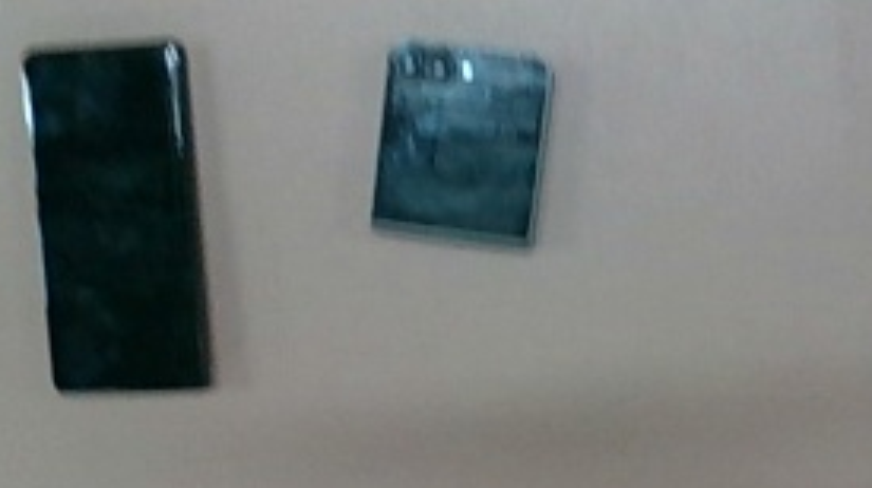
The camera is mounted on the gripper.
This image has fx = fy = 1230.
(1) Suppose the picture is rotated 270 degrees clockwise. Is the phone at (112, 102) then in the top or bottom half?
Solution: Bottom.
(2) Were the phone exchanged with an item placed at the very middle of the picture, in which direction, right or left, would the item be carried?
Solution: Left.
